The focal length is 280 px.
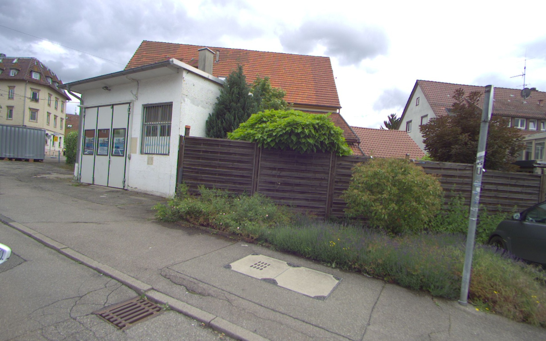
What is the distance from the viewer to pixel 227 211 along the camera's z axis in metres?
6.04

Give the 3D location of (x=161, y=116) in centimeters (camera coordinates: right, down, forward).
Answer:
(-406, -214, 1010)

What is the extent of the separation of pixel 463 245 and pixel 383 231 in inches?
55.5

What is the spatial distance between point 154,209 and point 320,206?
14.8 feet

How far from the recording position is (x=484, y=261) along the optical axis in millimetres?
4016

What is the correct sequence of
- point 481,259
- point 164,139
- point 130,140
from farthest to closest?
1. point 130,140
2. point 164,139
3. point 481,259

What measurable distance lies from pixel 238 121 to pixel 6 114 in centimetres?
5837

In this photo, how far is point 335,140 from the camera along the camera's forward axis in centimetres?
661

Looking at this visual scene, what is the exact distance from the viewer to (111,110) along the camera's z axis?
1138 centimetres

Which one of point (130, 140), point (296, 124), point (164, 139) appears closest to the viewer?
point (296, 124)

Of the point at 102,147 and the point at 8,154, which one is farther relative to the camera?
the point at 8,154

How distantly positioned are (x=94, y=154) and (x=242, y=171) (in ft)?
28.0

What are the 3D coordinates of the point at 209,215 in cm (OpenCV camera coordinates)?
(-140, 78, 605)

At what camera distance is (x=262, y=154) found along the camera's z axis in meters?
6.85

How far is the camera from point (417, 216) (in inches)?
218

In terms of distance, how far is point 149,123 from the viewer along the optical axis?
34.0 feet

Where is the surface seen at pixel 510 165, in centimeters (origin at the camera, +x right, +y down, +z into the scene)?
(640, -34, 762)

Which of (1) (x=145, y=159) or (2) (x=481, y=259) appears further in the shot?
(1) (x=145, y=159)

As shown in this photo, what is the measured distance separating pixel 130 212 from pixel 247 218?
10.8ft

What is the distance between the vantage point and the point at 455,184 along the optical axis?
7121mm

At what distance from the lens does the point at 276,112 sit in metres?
7.37

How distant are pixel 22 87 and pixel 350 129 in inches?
2196

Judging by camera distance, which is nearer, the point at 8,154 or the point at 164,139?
the point at 164,139
